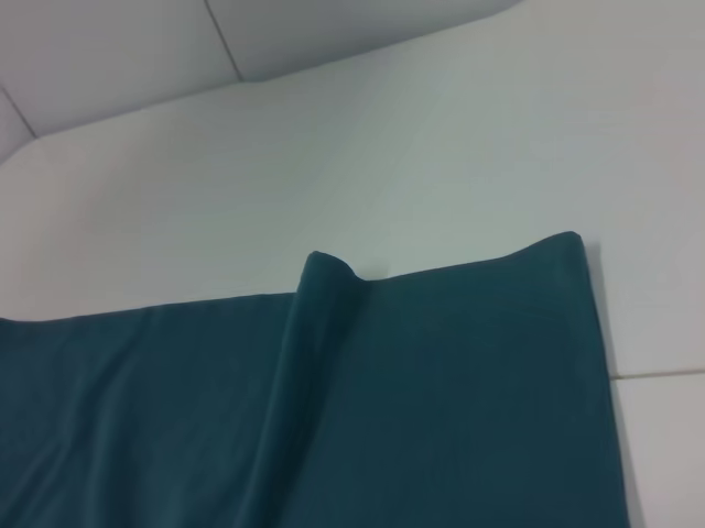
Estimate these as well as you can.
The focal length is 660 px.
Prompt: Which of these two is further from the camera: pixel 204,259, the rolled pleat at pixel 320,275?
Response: pixel 204,259

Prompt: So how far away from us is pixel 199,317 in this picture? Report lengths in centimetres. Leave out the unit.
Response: 48.6

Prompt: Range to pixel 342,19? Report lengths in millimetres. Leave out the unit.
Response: 846

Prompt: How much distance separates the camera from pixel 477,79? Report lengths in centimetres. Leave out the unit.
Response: 67.3

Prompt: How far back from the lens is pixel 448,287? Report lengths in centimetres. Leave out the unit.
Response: 41.6

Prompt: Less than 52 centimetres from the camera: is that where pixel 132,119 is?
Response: no

